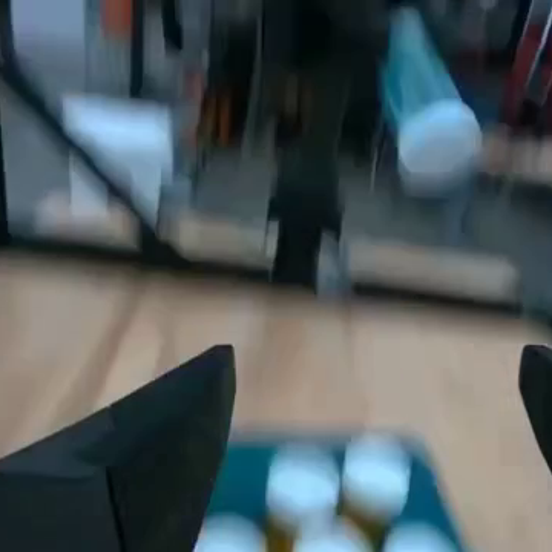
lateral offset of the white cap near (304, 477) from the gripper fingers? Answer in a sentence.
The sideways correction needed to align the end effector with the white cap near (304, 477) is 2.6 centimeters to the left.

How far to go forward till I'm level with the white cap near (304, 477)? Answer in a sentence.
The approach-axis offset between the TCP and the white cap near (304, 477) is 14.9 centimeters.

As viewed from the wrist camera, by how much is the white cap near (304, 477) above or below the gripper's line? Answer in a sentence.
In the eye-in-hand camera, the up/down gap between the gripper's aim and the white cap near (304, 477) is 16.9 centimeters down.

